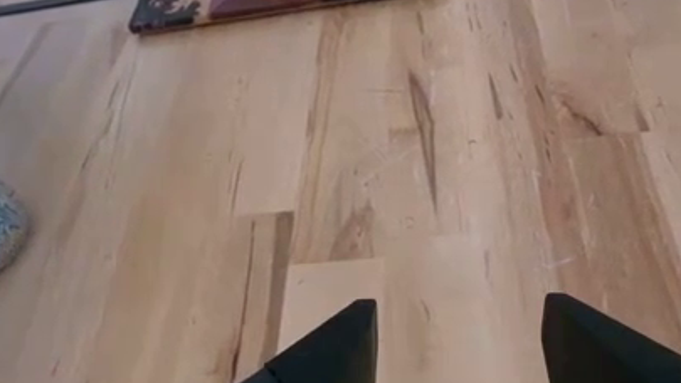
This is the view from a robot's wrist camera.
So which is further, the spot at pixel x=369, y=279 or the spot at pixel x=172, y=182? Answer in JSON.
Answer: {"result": "spot at pixel x=172, y=182"}
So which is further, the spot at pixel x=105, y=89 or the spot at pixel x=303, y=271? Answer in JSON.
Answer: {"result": "spot at pixel x=105, y=89"}
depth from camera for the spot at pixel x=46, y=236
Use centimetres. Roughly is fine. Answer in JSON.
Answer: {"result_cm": 31}
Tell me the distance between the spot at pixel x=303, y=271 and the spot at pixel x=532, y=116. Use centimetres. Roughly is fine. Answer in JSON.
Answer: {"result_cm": 14}
